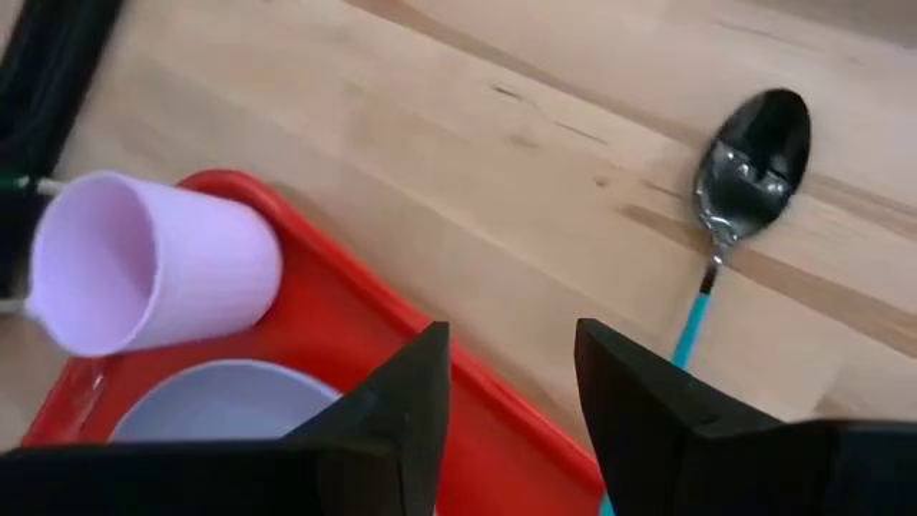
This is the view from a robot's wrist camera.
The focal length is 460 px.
Operator question: how far should I jog the arm left/right and up/down to center on the spoon seen at x=755, y=158?
A: right 11.4 centimeters; down 2.7 centimeters
B: right 11.4 centimeters; up 2.7 centimeters
C: left 11.4 centimeters; down 2.7 centimeters
D: left 11.4 centimeters; up 2.7 centimeters
Answer: B: right 11.4 centimeters; up 2.7 centimeters
Looking at the image, is the teal handle seen at x=698, y=310 situated on the gripper's left or right?
A: left
B: right
Answer: B: right
How far in front of the tool tip does the teal handle seen at x=698, y=310 sit along the gripper's axis, ignoring sideways offset?
A: 13.7 centimeters
B: 6.8 centimeters
C: 9.6 centimeters
Answer: C: 9.6 centimeters
Camera-to-spoon seen at x=755, y=158 range?
A: 12.8 centimeters
B: 19.9 centimeters
Answer: B: 19.9 centimeters
